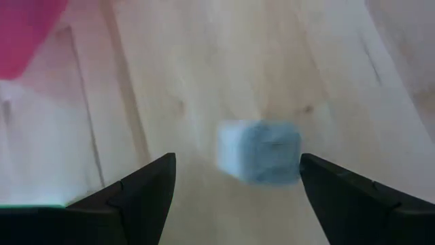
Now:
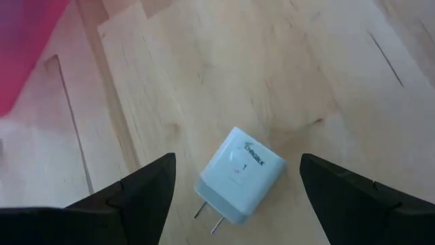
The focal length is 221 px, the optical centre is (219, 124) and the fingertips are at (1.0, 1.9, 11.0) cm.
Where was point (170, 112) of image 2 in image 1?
[177, 90]
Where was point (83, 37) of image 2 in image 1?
[97, 13]
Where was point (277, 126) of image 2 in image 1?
[271, 110]
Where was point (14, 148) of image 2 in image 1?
[22, 111]
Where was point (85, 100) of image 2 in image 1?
[96, 72]
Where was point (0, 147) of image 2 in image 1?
[8, 108]
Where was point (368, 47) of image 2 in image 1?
[358, 49]
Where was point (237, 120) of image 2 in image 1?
[237, 102]
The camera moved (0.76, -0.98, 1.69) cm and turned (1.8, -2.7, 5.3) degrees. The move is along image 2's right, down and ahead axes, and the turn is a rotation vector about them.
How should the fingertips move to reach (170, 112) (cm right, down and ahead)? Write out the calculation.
Match in image 1: (177, 90)
Lens distortion: small
With the camera's turn undone = (177, 90) rotated by (-1.8, 2.7, -5.3) degrees = (185, 101)
Shift in x = 185 - 170 = 15 px
Pixels from centre = 185 - 219 = -34 px
Depth = (focal length * move right - pixels from centre * move ahead) / shift = (221 * 0.76 - (-34) * 1.69) / 15 = (167.96 - (-57.46)) / 15 = 225.42 / 15 = 15.0 cm
Right of the camera = (x - centre x) * depth / focal length = (170 - 219) * 15.0 / 221 = -3.3 cm
Down from the camera = (y - centre y) * depth / focal length = (112 - 124) * 15.0 / 221 = -0.8 cm
From the fingertips = (right, down, depth) - fingertips = (-3.3, -0.8, 15.0) - (1.0, 1.9, 11.0) = (-4.3, -2.7, 4.0) cm
Between the fingers? no
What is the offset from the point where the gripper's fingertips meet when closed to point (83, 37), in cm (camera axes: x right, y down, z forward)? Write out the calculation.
Match in image 1: (97, 13)
Lens distortion: small
With the camera's turn undone = (97, 13) rotated by (-1.8, 2.7, -5.3) degrees = (103, 35)
Shift in x = 103 - 83 = 20 px
Pixels from centre = 103 - 219 = -116 px
Depth = (focal length * move right - pixels from centre * move ahead) / shift = (221 * 0.76 - (-116) * 1.69) / 20 = (167.96 - (-196.04)) / 20 = 364 / 20 = 18.2 cm
Right of the camera: about -11.4 cm
Down from the camera: about -7.3 cm
From the fingertips = (right, down, depth) - fingertips = (-11.4, -7.3, 18.2) - (1.0, 1.9, 11.0) = (-12.4, -9.2, 7.2) cm
Between the fingers? no
